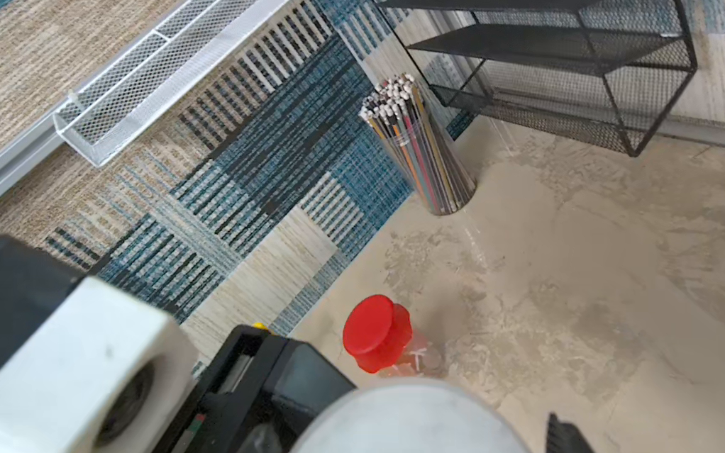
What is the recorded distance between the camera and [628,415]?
40.1cm

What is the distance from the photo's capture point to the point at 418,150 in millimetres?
626

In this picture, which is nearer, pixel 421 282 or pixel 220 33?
pixel 220 33

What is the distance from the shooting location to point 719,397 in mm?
366

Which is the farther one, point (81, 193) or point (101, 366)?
point (81, 193)

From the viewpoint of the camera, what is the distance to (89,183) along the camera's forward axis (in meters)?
0.632

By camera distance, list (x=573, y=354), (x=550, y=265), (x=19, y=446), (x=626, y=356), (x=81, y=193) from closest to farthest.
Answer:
(x=19, y=446)
(x=626, y=356)
(x=573, y=354)
(x=550, y=265)
(x=81, y=193)

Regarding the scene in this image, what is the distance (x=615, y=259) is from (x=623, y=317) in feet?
0.218

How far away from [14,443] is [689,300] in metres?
0.492

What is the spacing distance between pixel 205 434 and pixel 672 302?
43.4 cm

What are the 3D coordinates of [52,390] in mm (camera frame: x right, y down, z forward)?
(-55, 27, 96)

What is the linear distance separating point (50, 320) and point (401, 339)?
1.347ft

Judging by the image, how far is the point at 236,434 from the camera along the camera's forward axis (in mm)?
158

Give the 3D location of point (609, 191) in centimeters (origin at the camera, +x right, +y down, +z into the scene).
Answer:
(29.9, -4.0, 54.4)

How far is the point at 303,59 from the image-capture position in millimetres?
702

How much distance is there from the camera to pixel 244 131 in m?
0.696

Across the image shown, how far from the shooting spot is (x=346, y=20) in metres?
0.714

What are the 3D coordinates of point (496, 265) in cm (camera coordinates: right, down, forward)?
(16.9, 4.4, 58.3)

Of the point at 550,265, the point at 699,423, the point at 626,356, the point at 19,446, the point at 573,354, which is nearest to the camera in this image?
the point at 19,446

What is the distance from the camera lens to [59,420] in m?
0.093

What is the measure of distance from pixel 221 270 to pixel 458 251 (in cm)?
35.7

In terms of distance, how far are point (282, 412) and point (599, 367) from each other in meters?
0.372

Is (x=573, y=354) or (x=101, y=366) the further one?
(x=573, y=354)
